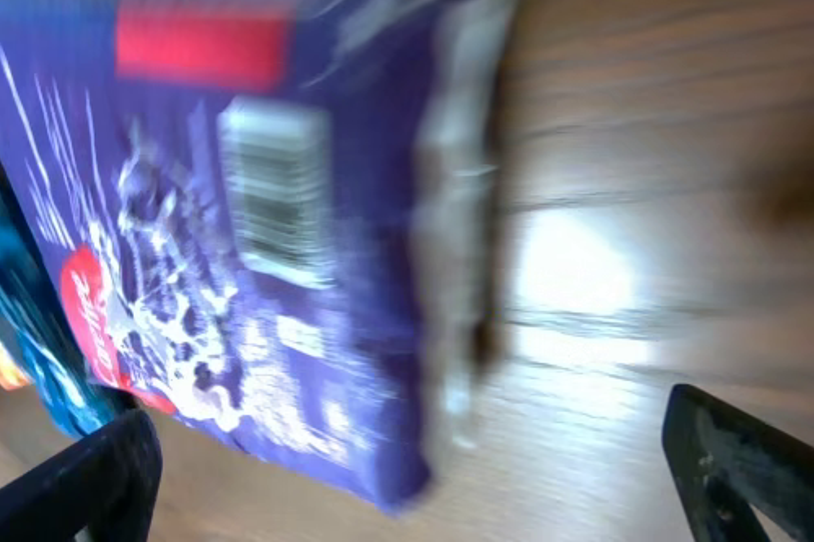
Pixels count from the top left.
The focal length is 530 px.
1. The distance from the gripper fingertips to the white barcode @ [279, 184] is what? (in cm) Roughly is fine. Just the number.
5
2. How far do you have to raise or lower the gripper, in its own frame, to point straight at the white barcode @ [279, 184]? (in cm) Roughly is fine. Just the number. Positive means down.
-4
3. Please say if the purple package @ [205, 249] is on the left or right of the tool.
left
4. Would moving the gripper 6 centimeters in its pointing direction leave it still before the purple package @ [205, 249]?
No.
